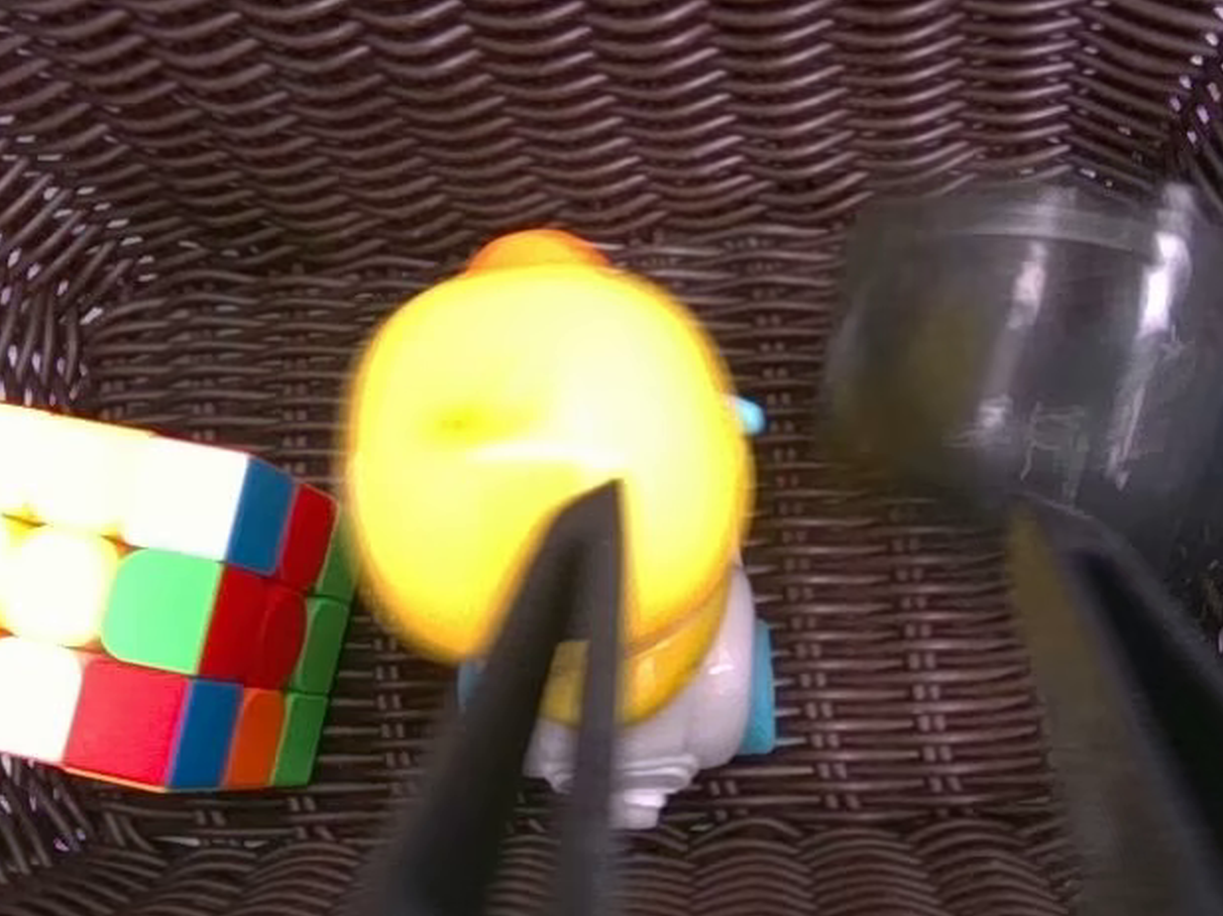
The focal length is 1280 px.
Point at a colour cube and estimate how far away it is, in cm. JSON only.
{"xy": [115, 619], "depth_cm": 20.3}
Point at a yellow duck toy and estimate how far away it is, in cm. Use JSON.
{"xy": [538, 387], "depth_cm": 14.3}
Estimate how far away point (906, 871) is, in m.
0.22
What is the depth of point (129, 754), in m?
0.20
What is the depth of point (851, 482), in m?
0.26
